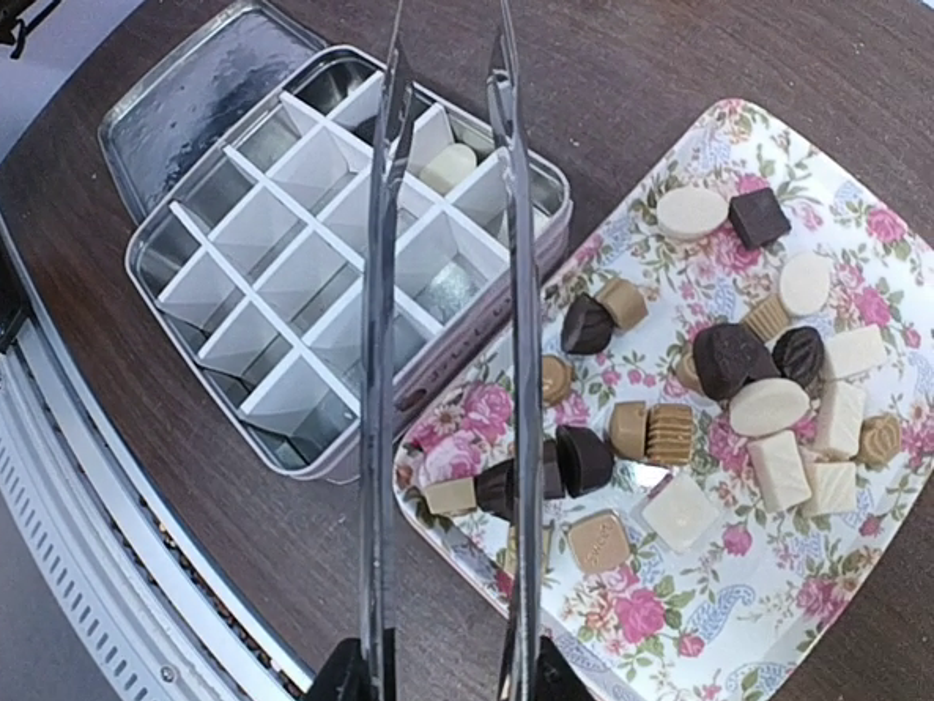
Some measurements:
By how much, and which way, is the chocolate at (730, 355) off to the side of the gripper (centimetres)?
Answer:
Right by 12.2 cm.
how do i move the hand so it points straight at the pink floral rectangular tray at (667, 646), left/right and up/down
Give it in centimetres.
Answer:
Right by 10.4 cm, down by 11.4 cm.
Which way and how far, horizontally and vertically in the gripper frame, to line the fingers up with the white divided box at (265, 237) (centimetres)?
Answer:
Left by 10.1 cm, up by 4.3 cm.
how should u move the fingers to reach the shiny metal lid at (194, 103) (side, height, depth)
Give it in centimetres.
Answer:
Left by 19.6 cm, up by 14.0 cm, forward by 34.9 cm.
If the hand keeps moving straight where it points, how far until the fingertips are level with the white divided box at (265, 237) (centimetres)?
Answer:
23.3 cm.
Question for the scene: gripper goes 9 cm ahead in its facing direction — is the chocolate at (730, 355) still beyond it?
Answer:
Yes.
